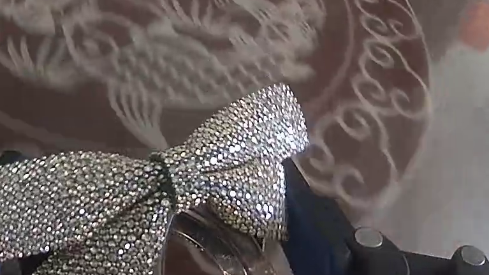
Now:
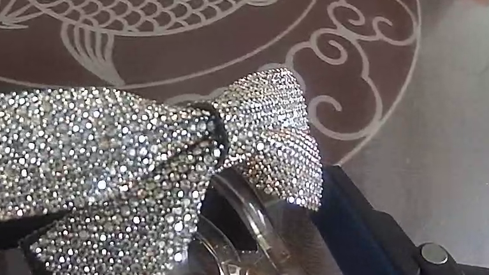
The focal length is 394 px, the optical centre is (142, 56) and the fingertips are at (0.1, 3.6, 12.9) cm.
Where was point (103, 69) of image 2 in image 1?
[152, 136]
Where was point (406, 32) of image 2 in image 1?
[419, 105]
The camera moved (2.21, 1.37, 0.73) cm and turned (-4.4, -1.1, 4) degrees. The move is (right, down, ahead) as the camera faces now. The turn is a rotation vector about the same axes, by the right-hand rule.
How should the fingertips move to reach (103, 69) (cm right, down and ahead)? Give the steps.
Same point in image 1: (152, 136)
Lens distortion: small
Corrected for the turn = (152, 136) rotated by (4.4, 1.1, -4) degrees = (164, 104)
Disparity in x = 164 - 103 = 61 px
Pixels from centre = 164 - 142 = 22 px
Depth = (focal length * move right - pixels from centre * move ahead) / disparity = (394 * 2.21 - 22 * 0.73) / 61 = (870.74 - 16.06) / 61 = 854.68 / 61 = 14.0 cm
Right of the camera = (x - centre x) * depth / focal length = (103 - 142) * 14.0 / 394 = -1.4 cm
Down from the camera = (y - centre y) * depth / focal length = (69 - 56) * 14.0 / 394 = 0.5 cm
From the fingertips = (right, down, depth) - fingertips = (-1.4, 0.5, 14.0) - (0.1, 3.6, 12.9) = (-1.5, -3.1, 1.1) cm
Between the fingers? no
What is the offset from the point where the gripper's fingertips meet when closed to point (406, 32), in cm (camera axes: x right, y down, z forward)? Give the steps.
Same point in image 1: (419, 105)
Lens distortion: too large to triangulate
Estimated depth ~ 15.6 cm
Right of the camera ~ 12.5 cm
Down from the camera ~ -1.1 cm
From the fingertips = (right, down, depth) - fingertips = (12.5, -1.1, 15.6) - (0.1, 3.6, 12.9) = (12.4, -4.7, 2.7) cm
Between the fingers? no
